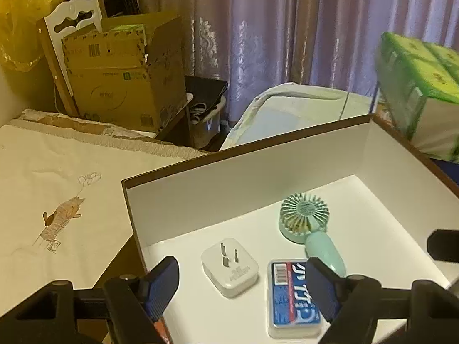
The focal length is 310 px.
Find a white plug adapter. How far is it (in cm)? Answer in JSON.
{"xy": [230, 273], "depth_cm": 33.2}
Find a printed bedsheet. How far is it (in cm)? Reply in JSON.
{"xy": [22, 194], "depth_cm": 83.1}
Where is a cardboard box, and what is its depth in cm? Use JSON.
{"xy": [126, 82], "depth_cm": 99.6}
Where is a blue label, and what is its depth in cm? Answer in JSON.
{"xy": [292, 302], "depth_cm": 30.2}
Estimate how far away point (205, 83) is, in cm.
166.1
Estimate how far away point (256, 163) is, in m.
0.368
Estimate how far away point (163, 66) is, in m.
1.032
